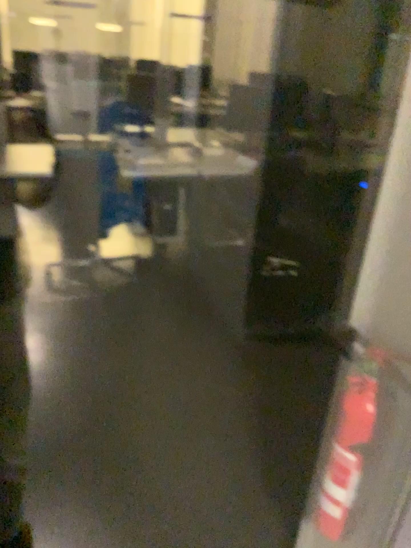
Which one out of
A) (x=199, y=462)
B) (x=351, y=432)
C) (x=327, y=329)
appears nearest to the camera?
(x=351, y=432)

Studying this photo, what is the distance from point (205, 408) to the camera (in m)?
2.12

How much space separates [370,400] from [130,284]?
2.39m

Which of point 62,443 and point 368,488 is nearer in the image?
point 368,488

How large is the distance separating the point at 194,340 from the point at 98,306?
26.1 inches

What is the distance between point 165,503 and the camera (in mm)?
1646

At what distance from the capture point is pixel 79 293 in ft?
9.83

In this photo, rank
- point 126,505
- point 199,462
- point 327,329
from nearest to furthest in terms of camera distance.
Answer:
point 126,505
point 199,462
point 327,329

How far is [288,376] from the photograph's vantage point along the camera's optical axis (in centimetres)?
240

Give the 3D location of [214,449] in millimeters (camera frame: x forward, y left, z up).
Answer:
(1894, -38, -735)

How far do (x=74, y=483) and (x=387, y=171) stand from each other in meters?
1.48

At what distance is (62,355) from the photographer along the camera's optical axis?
2.41m

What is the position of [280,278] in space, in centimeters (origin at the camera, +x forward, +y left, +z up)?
(351, -57, -8)

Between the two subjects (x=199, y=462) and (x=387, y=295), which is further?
(x=199, y=462)

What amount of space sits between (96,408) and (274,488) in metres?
0.82

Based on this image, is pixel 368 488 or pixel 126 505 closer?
pixel 368 488

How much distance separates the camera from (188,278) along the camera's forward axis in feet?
11.1

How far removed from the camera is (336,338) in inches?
94.8

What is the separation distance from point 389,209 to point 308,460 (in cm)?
130

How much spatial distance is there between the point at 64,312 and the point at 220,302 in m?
0.99

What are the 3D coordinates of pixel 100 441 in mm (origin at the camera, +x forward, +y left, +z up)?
(1878, 418, -694)

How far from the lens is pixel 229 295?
3191mm

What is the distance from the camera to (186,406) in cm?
212
